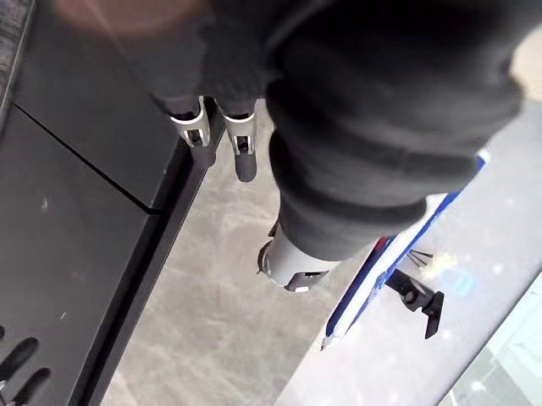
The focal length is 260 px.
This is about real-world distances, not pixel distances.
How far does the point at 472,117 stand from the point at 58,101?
392 mm

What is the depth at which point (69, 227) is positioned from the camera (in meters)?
0.283

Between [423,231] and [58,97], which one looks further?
[58,97]

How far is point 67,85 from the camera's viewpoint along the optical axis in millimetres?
283

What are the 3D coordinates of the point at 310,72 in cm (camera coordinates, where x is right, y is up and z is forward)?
(0.7, 3.0, 5.4)

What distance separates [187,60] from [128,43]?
16mm

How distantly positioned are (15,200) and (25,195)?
28 millimetres

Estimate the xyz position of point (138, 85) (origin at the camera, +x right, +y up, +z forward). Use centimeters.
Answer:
(-12.8, 11.7, 23.6)

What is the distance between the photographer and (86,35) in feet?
0.884

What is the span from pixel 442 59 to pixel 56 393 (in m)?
0.449

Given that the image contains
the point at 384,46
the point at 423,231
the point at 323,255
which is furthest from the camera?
the point at 423,231

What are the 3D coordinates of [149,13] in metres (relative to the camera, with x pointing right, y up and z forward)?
(-0.030, 0.047, 0.060)

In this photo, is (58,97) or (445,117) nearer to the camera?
(445,117)

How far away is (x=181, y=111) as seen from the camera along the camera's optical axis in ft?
0.391

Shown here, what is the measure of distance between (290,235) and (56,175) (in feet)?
1.087

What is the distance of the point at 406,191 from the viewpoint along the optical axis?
2.45 inches

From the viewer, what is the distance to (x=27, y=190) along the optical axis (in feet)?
1.050

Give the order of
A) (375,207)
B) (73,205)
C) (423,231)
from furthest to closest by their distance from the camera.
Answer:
(73,205)
(423,231)
(375,207)

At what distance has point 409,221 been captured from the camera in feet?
0.237

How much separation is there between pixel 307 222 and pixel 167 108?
8.7cm

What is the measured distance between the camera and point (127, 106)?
0.796 feet

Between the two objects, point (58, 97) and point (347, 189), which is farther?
point (58, 97)

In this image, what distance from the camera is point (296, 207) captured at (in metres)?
0.076
